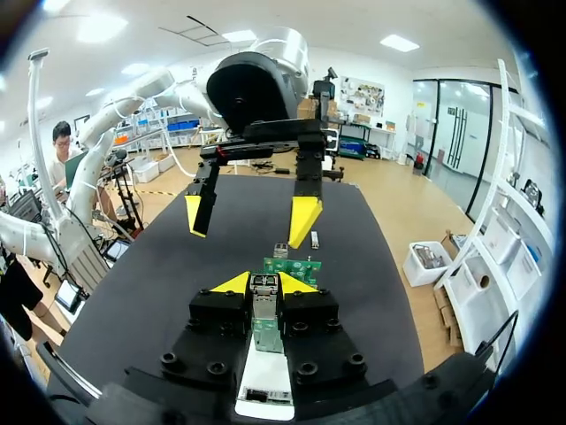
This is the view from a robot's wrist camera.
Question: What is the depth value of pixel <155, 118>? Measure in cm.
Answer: 385

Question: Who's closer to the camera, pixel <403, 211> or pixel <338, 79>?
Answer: pixel <403, 211>

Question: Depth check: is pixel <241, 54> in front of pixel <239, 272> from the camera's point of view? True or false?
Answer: True.

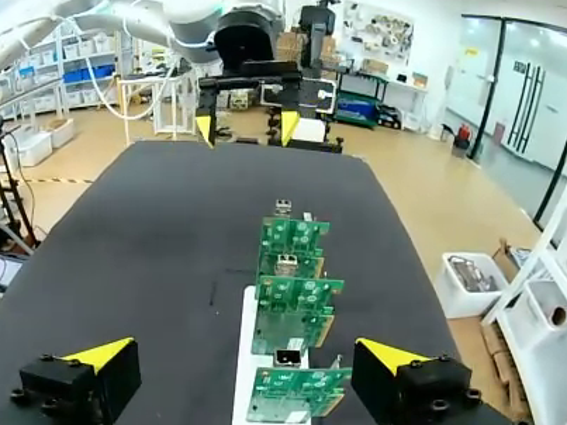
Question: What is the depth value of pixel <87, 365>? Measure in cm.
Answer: 6

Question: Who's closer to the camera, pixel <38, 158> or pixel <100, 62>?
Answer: pixel <38, 158>

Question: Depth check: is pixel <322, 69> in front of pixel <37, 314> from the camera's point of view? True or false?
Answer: False.

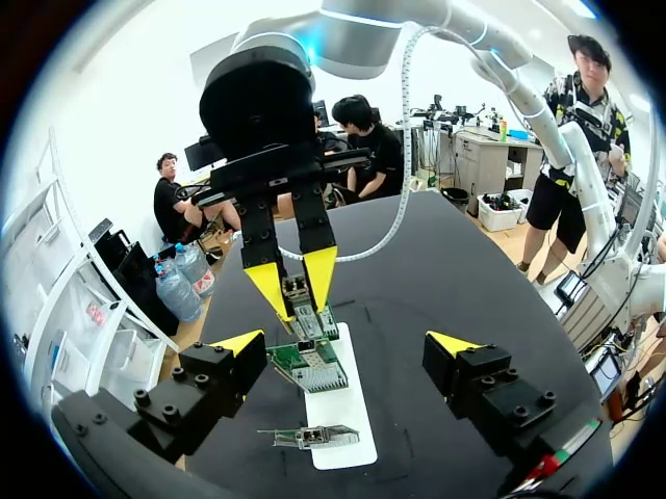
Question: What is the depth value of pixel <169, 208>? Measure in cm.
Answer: 138

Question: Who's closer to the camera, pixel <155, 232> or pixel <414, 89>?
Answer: pixel <155, 232>

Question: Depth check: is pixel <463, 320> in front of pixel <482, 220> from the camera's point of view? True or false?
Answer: True.

